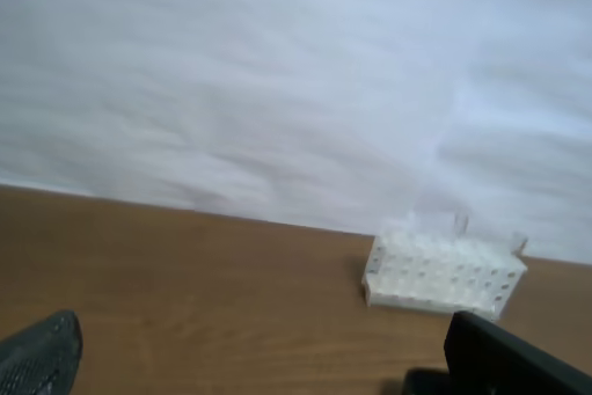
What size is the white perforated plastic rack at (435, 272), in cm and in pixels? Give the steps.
Real span ≈ 18.6 cm
Edge pixels: (368, 264), (516, 282)
Apparent span = √((516 − 368)² + (282 − 264)²) = 149 px
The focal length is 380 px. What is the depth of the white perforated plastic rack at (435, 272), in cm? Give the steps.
Depth = focal length × real span / apparent span = 380 × 18.6 / 149 = 47.4 cm
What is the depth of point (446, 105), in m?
0.567
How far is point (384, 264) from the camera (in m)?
0.468
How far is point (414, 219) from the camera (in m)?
0.653
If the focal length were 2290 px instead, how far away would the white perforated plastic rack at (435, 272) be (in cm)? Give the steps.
Depth = focal length × real span / apparent span = 2290 × 18.6 / 149 = 285.9 cm
